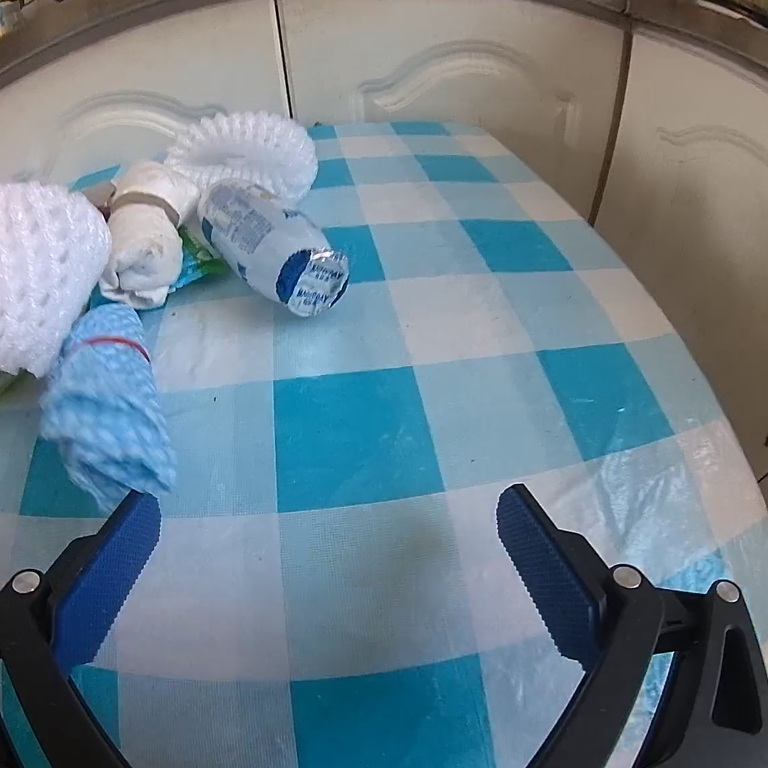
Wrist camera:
1. If a marble started at the blue cloth located at (101, 417) and rolled straight toward the right edge of the photo, would it cross the photo's centre line?
Yes.
2. Is a leftward sweep from the image centre the one that risks meeting the blue cloth located at (101, 417)?
Yes.
